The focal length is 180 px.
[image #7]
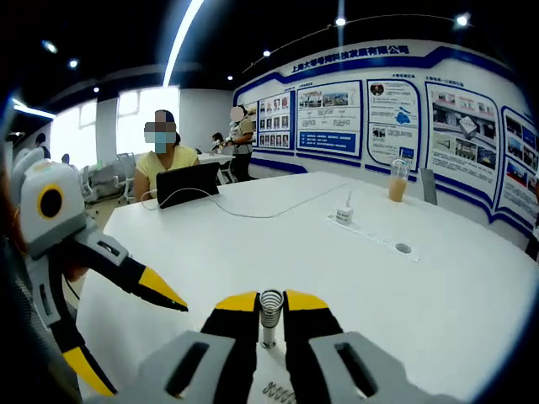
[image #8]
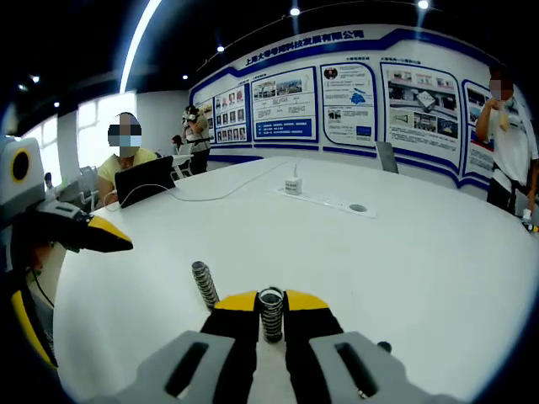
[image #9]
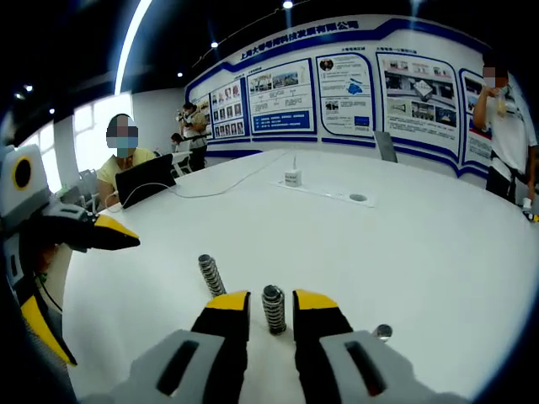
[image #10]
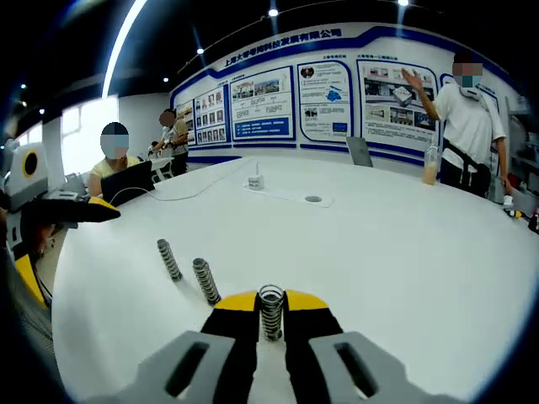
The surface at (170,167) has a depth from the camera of 205.3 cm.
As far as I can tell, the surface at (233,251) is 25.0 cm from the camera.
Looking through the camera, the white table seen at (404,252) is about 21.2 cm away.
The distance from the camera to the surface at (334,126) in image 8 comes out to 190.6 cm.
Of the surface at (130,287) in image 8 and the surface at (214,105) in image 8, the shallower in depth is the surface at (130,287) in image 8.
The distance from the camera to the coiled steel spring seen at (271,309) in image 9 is 10.7 cm.
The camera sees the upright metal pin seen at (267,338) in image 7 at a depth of 13.5 cm.
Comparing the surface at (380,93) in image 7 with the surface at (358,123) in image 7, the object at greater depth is the surface at (358,123) in image 7.
